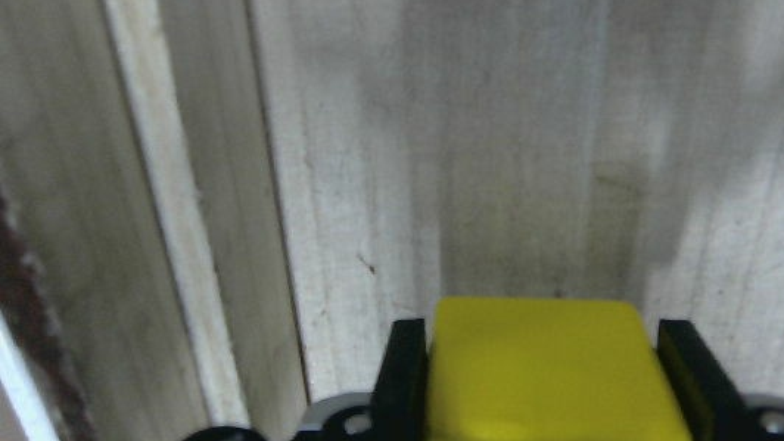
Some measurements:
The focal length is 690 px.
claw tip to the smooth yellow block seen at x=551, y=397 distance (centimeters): 4
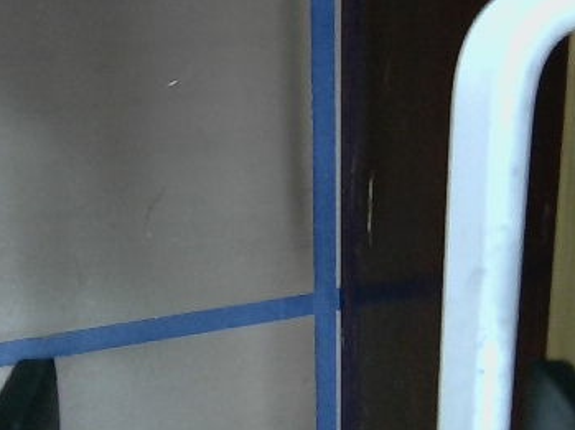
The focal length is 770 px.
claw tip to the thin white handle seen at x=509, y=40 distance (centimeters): 7
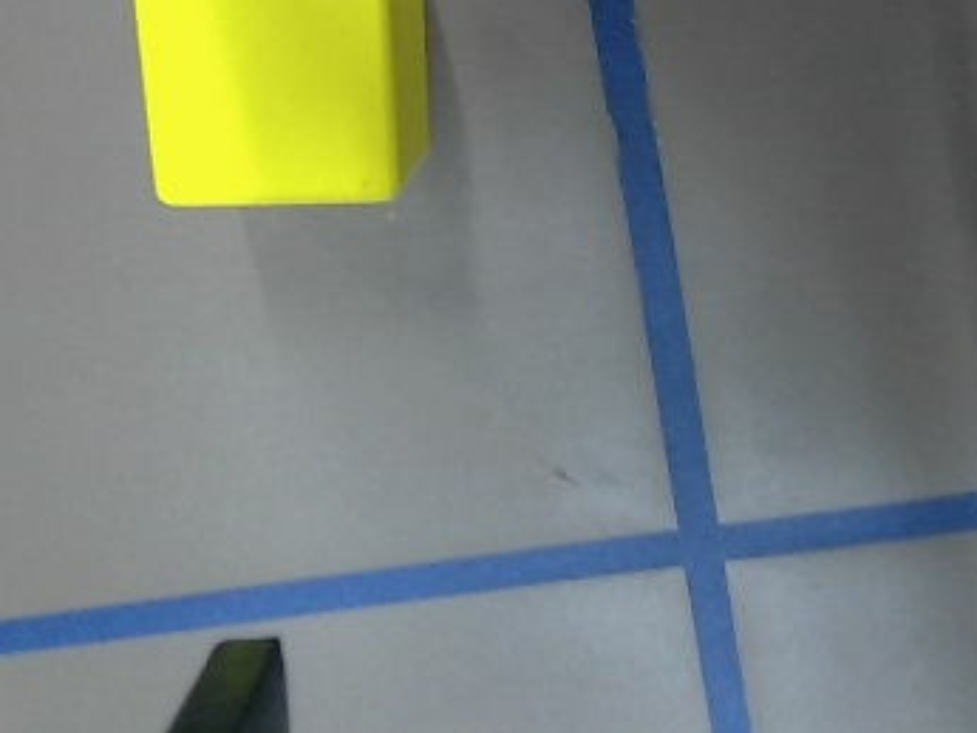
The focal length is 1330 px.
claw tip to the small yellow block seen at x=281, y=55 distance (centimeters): 14
